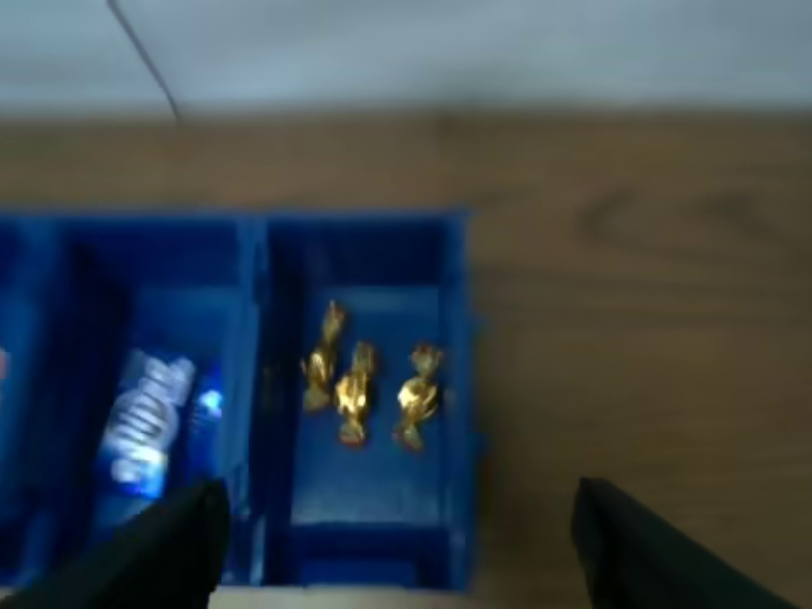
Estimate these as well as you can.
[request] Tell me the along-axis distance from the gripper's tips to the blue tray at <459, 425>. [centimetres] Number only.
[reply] 10.8
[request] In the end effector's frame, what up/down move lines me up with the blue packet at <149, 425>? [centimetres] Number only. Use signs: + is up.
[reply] -11.6
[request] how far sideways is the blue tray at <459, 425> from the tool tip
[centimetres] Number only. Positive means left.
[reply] -1.9
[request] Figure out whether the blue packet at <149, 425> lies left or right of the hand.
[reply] left
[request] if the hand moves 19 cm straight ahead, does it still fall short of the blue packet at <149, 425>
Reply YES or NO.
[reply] NO
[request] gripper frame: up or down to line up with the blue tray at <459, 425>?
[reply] down
